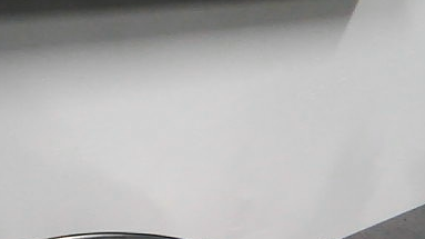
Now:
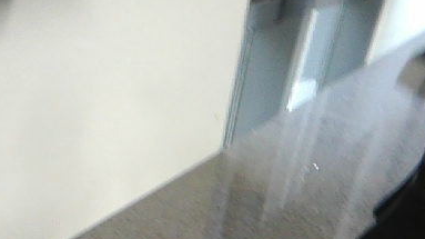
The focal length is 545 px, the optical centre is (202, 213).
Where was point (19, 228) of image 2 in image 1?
[306, 217]
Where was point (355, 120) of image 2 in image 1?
out of view
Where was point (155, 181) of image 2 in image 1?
out of view
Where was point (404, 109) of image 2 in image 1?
out of view
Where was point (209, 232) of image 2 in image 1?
out of view
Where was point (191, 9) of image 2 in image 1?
out of view
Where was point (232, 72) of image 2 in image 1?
out of view
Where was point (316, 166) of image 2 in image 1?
out of view
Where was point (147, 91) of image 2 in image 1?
out of view
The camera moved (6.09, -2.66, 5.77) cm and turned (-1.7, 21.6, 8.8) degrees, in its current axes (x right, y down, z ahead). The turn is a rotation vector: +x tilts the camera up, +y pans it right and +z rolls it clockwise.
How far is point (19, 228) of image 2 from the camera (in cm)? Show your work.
In image 1: (306, 217)
Lens distortion: small
With the camera's turn undone = (306, 217) rotated by (1.7, -21.6, -8.8) degrees = (97, 201)
Disparity in x = 97 − 19 = 78 px
Pixels from centre = 97 − 202 = -105 px
Depth = (focal length × move right − pixels from centre × move ahead) / disparity = (545 × 6.09 − (-105) × 5.77) / 78 = (3319.05 − (-605.85)) / 78 = 3924.9 / 78 = 50.3 cm
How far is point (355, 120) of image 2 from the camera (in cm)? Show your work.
In image 1: out of view, so can't triangulate
Estimated depth ≈ 101.3 cm
